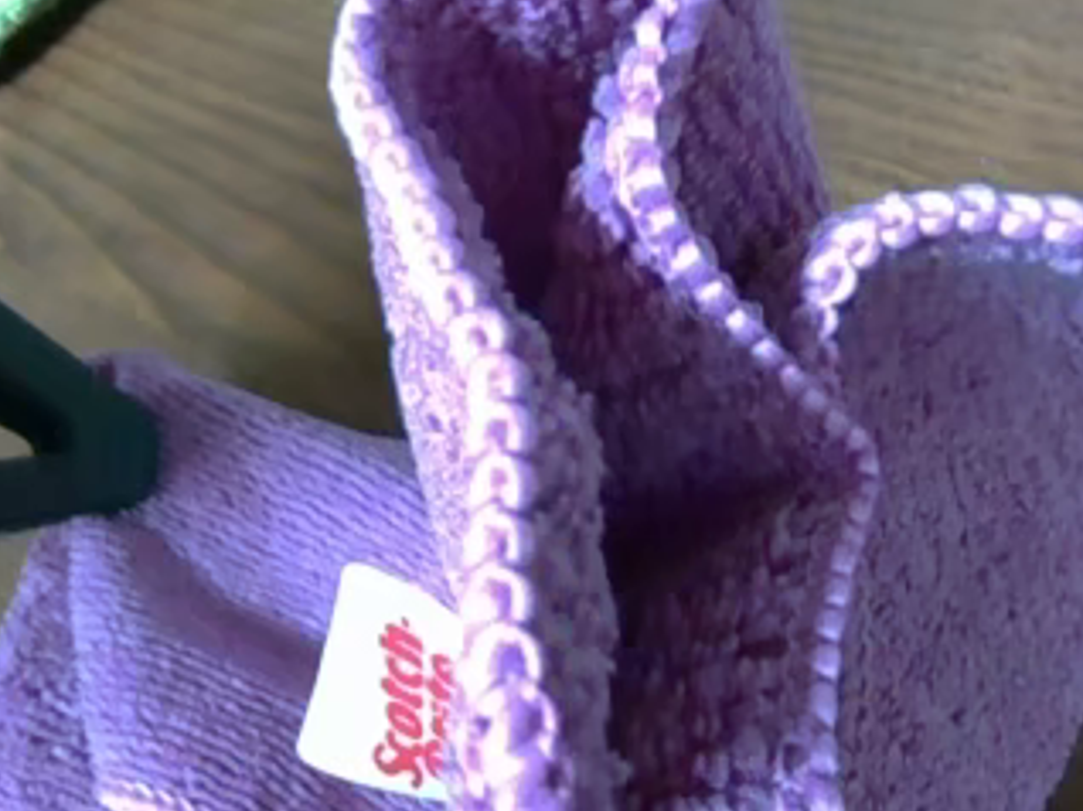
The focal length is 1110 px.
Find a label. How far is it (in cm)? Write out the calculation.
Location: (386, 690)
Endpoints: (365, 786), (415, 587)
Span in pixels = √((415 - 365)² + (786 - 587)²) = 205 px
True span ≈ 3.0 cm
Depth = focal length · true span / span in pixels = 1110 · 3.0 / 205 = 16.2 cm
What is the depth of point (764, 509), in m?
0.087
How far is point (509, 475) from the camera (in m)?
0.072
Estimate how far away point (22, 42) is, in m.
0.348
